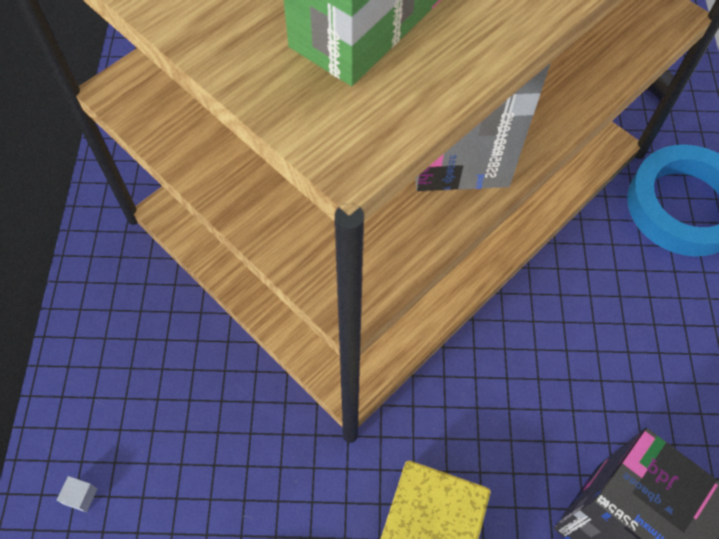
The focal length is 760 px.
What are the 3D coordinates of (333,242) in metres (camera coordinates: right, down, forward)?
(-0.017, -0.018, 0.505)

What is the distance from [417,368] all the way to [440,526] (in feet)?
0.458

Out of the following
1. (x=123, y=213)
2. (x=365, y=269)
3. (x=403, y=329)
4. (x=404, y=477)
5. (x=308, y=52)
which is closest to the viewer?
(x=308, y=52)

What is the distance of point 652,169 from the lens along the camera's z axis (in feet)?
2.383

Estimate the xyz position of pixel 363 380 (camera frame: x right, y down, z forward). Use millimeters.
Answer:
(3, 93, 636)

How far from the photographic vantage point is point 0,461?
4.109 feet

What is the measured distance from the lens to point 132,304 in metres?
0.683

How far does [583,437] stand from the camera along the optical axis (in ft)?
2.072

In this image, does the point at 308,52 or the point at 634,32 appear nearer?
the point at 308,52

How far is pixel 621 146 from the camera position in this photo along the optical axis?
748mm

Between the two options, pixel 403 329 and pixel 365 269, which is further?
pixel 403 329

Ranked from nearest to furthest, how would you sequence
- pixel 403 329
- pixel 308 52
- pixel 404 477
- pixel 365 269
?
1. pixel 308 52
2. pixel 365 269
3. pixel 404 477
4. pixel 403 329

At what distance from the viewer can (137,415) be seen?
0.636 m

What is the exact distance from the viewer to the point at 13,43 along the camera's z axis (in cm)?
126.2

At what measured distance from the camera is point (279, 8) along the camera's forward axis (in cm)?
37.4

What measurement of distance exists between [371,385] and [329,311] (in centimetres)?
16.9

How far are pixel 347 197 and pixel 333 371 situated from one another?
33.6 cm

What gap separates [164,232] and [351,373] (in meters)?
0.299

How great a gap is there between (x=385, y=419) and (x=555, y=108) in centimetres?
28.4

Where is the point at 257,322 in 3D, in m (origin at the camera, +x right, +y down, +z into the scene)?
(-0.088, 0.045, 0.659)

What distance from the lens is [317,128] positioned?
0.341m

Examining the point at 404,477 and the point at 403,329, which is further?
the point at 403,329

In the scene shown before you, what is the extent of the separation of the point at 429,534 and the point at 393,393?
0.416 ft
